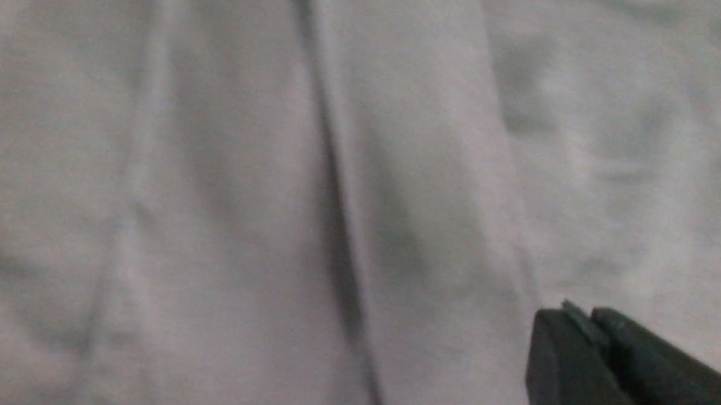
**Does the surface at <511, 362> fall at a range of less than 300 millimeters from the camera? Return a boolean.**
True

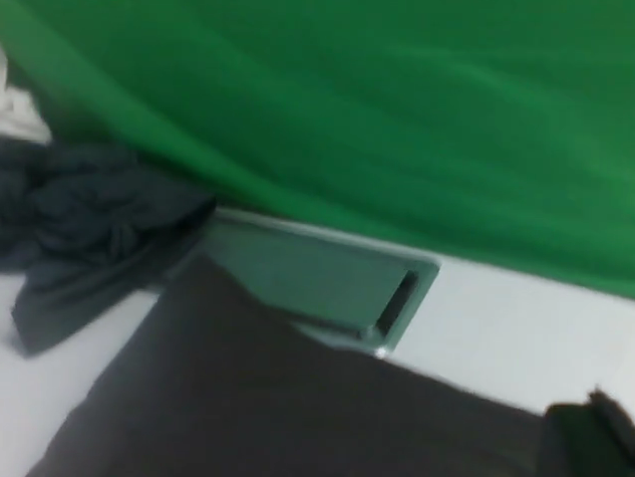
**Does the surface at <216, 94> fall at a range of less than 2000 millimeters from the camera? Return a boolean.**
True

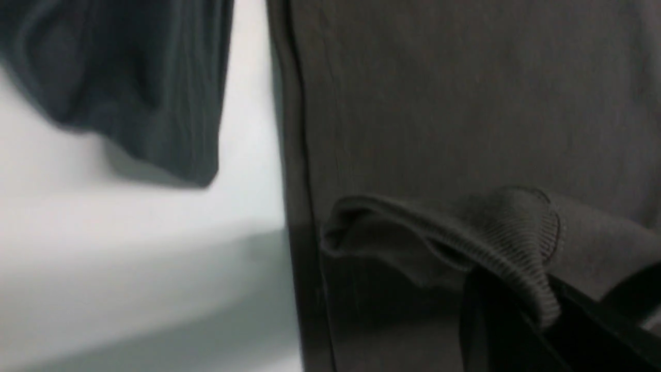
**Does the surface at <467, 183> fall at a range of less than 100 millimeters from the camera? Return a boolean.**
False

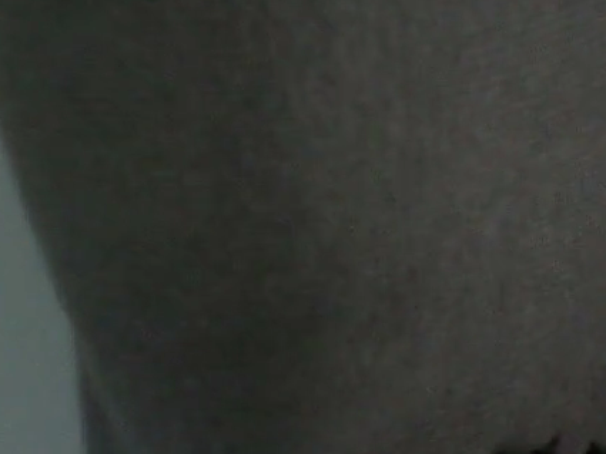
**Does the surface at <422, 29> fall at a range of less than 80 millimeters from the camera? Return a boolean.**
False

